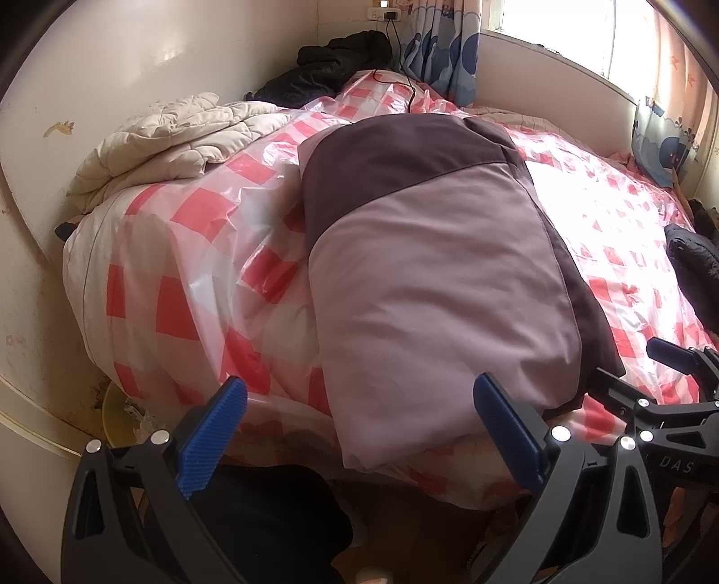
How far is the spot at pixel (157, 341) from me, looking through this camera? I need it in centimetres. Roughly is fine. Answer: The photo places the spot at pixel (157, 341) at a depth of 23 cm.
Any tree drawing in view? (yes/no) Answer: No.
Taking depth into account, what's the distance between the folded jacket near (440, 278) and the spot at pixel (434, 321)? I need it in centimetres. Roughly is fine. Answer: The direct distance between the folded jacket near (440, 278) and the spot at pixel (434, 321) works out to 3 cm.
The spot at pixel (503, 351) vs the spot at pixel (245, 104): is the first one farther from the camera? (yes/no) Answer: No.
